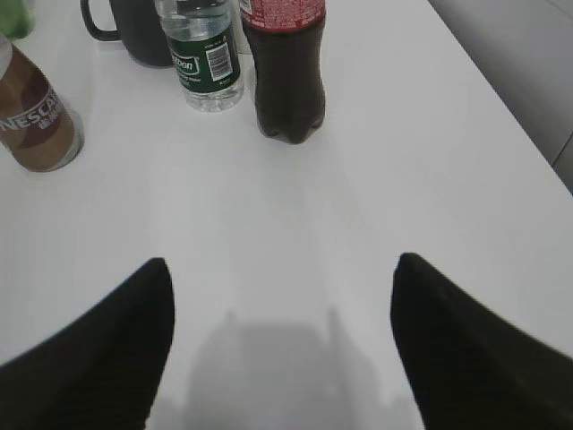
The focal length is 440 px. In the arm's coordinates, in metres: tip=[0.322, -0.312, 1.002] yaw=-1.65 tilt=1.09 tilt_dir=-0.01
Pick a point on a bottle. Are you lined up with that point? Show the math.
Bottle: at (34, 113)
Spot straight below the gripper: (317, 414)
Gap right in the image ~ -0.189 m
Gap up in the image ~ 0.196 m
Image right, in the arm's axes = (cos(yaw), sin(yaw)) = (cos(-1.65), sin(-1.65)) = (-0.079, -0.997)
Image up, in the arm's axes = (-sin(yaw), cos(yaw)) = (0.997, -0.079)
Move = gap right * image right + gap up * image up = -0.189 * (-0.079, -0.997) + 0.196 * (0.997, -0.079) = (0.210, 0.173) m
Target = tip + move = (0.322, -0.312) + (0.210, 0.173) = (0.532, -0.139) m
Length of the move = sqrt(0.210**2 + 0.173**2) = 0.272 m
Lined up (within 0.02 m)? 0.272 >= 0.02, so no
